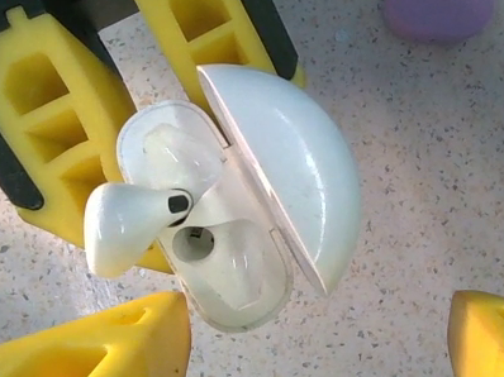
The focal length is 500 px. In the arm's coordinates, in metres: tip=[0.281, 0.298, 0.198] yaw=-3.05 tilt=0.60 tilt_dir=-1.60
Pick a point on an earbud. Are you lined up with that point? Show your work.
Earbud: pixel (126, 215)
Spot straight below the gripper: (291, 239)
Gap right in the picture ≈ -0.034 m
Gap up in the picture ≈ 0.019 m
Picture right, in the arm's axes = (cos(yaw), sin(yaw)) = (cos(-3.05), sin(-3.05)) = (-0.996, -0.091)
Picture up, in the arm's axes = (-sin(yaw), cos(yaw)) = (0.091, -0.996)
Move = gap right × picture right + gap up × picture up = -0.034 × (-0.996, -0.091) + 0.019 × (0.091, -0.996) = (0.036, -0.016) m
Goal = tip + move = (0.281, 0.298) + (0.036, -0.016) = (0.317, 0.282) m
Distance to move = √(0.036² + (-0.016)²) = 0.039 m
Lined up (within 0.02 m)? 0.039 ≥ 0.02, so no
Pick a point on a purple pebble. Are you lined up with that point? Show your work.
Purple pebble: pixel (434, 1)
Spot straight below the gripper: (291, 239)
Gap right in the picture ≈ 0.078 m
Gap up in the picture ≈ 0.128 m
Picture right, in the arm's axes = (cos(yaw), sin(yaw)) = (cos(-3.05), sin(-3.05)) = (-0.996, -0.091)
Picture up, in the arm's axes = (-sin(yaw), cos(yaw)) = (0.091, -0.996)
Move = gap right × picture right + gap up × picture up = 0.078 × (-0.996, -0.091) + 0.128 × (0.091, -0.996) = (-0.066, -0.135) m
Goal = tip + move = (0.281, 0.298) + (-0.066, -0.135) = (0.215, 0.163) m
Distance to move = √((-0.066)² + (-0.135)²) = 0.150 m
Lined up (within 0.02 m)? 0.150 ≥ 0.02, so no
